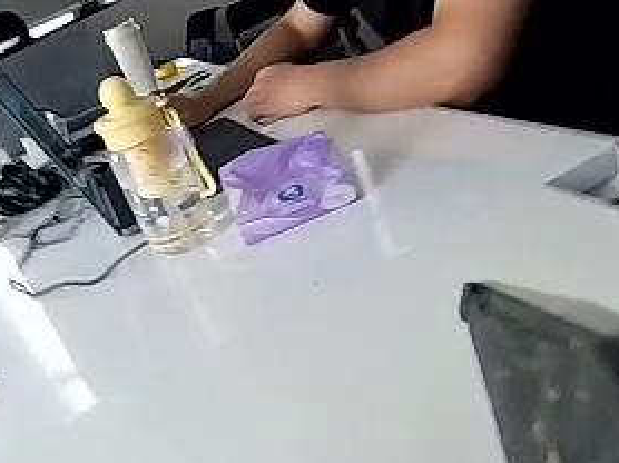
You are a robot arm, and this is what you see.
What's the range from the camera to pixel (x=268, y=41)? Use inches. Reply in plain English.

In this image, the depth of pixel (x=268, y=41) is roughly 46.4 in.

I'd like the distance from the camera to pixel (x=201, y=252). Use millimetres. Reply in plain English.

The camera sees pixel (x=201, y=252) at a depth of 672 mm.

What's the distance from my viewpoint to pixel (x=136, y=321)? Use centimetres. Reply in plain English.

The camera sees pixel (x=136, y=321) at a depth of 58.6 cm.

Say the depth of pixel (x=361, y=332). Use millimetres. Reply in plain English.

Pixel (x=361, y=332) lies at roughly 454 mm from the camera.

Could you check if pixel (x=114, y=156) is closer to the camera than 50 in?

Yes

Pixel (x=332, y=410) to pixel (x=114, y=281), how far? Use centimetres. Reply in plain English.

Straight-line distance, pixel (x=332, y=410) to pixel (x=114, y=281): 36.8 cm.

